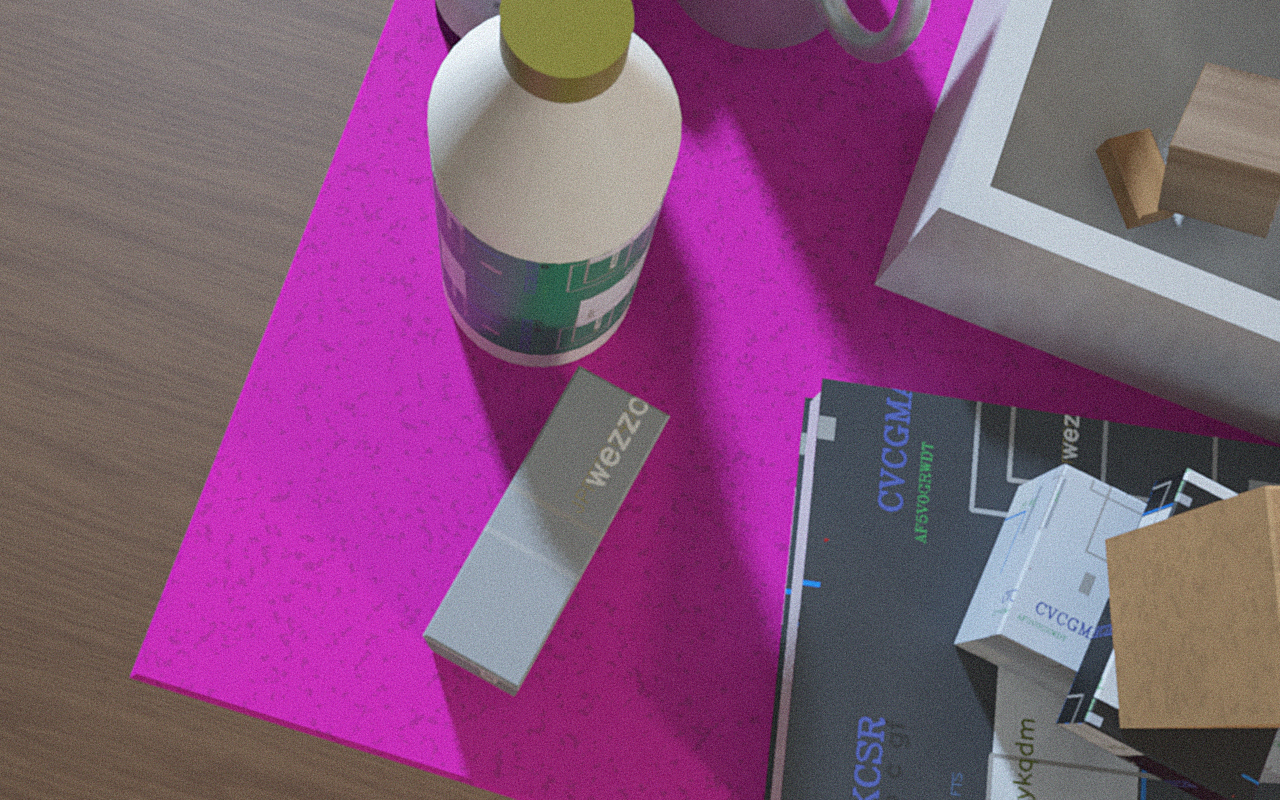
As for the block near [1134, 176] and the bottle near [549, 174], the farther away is the block.
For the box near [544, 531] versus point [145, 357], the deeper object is point [145, 357].
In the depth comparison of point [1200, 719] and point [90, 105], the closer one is point [1200, 719].
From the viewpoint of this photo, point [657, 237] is 0.501 meters away.
